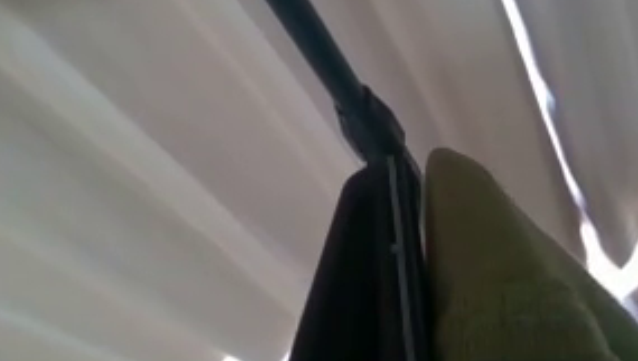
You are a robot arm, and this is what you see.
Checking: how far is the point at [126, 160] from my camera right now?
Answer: ~869 millimetres
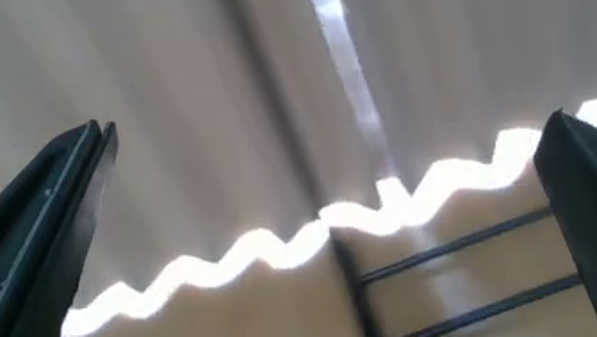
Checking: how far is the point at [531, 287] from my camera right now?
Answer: ~1036 millimetres
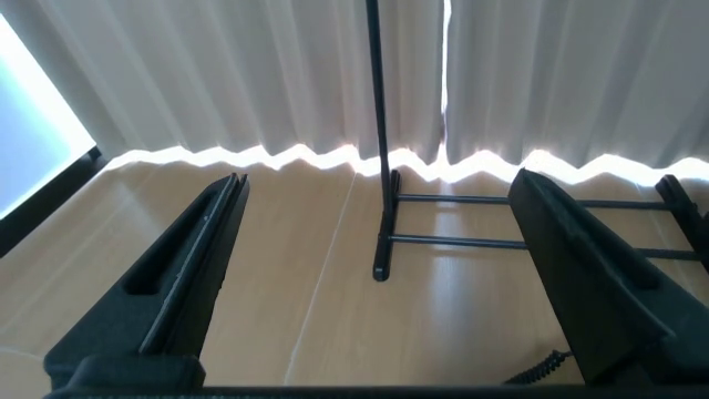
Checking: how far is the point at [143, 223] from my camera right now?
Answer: ~1237 millimetres
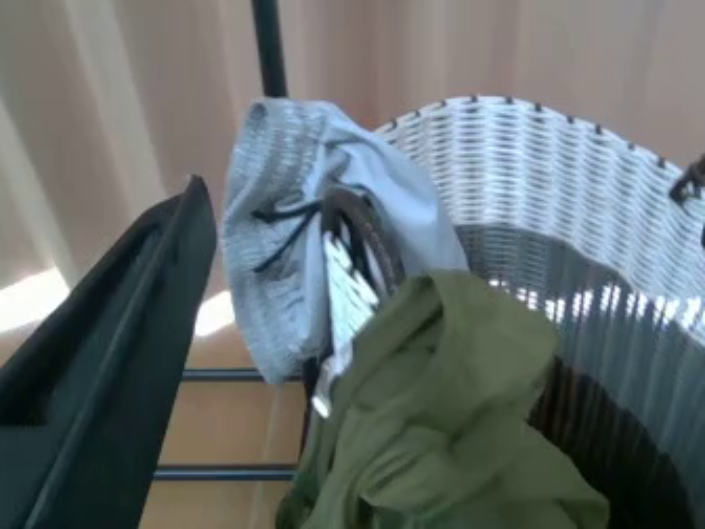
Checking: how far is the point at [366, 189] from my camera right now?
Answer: ~456 millimetres
